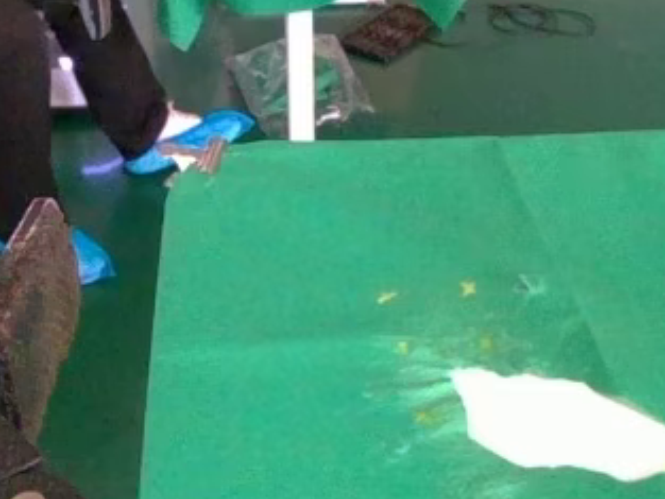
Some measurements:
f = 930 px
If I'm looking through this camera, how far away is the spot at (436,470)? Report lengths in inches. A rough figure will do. About 25 inches.
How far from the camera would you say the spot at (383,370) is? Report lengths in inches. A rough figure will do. That's 28 inches.
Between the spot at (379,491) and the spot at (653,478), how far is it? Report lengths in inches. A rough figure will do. About 7 inches.
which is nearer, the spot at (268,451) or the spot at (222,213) That's the spot at (268,451).
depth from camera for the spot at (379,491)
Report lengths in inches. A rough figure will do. 24 inches from the camera.
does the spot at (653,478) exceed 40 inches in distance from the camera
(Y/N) N.
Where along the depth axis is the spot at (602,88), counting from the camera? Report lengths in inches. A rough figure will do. That's 54 inches.
